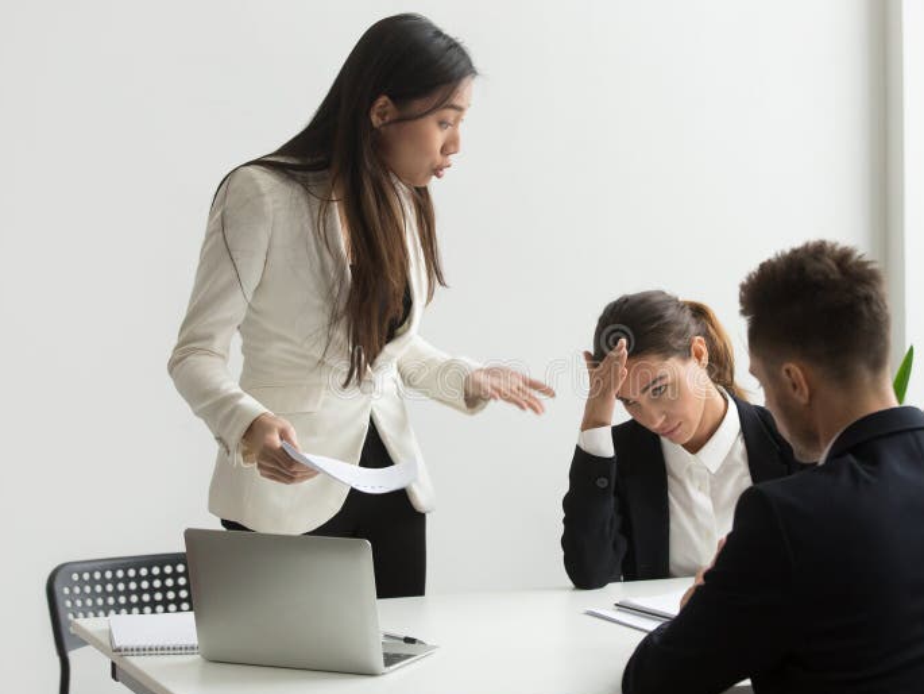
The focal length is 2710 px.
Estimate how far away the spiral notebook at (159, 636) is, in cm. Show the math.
Edge pixels: (109, 636), (197, 632)
Physical size ≈ 15.9 cm
Size in pixels = sqrt((197 - 109)^2 + (636 - 632)^2) = 88 px
Depth = focal length * physical size / size in pixels = 2710 * 15.9 / 88 = 489.6 cm
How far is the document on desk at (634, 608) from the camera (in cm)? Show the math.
Edge pixels: (584, 612), (683, 596)
Physical size ≈ 18.8 cm
Size in pixels = sqrt((683 - 584)^2 + (612 - 596)^2) = 100 px
Depth = focal length * physical size / size in pixels = 2710 * 18.8 / 100 = 509.5 cm
